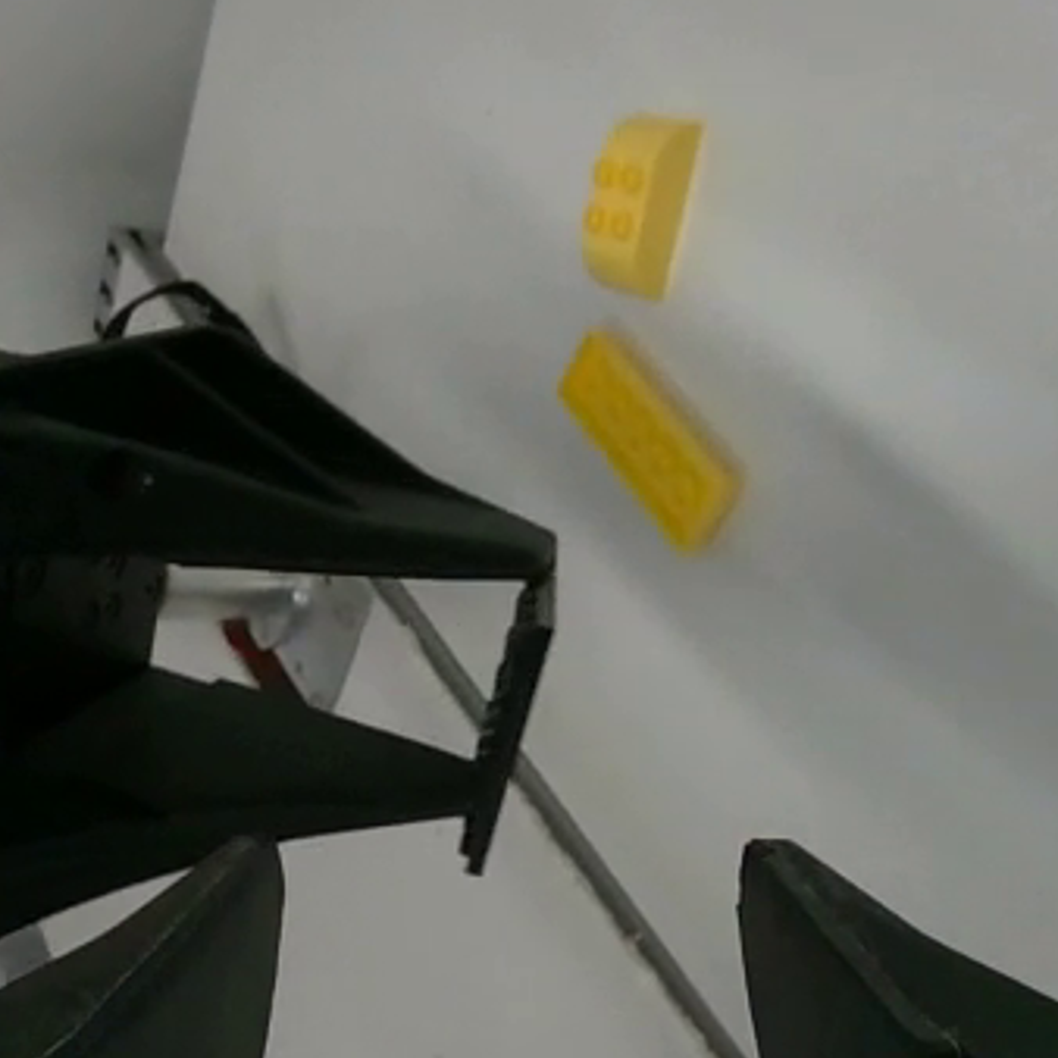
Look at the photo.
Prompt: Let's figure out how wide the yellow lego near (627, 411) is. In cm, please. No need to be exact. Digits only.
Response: 4

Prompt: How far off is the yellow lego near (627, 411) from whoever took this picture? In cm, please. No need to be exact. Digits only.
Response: 46

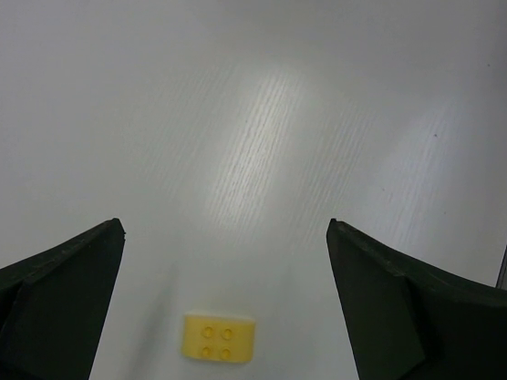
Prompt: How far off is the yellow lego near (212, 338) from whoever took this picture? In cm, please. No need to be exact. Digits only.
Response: 29

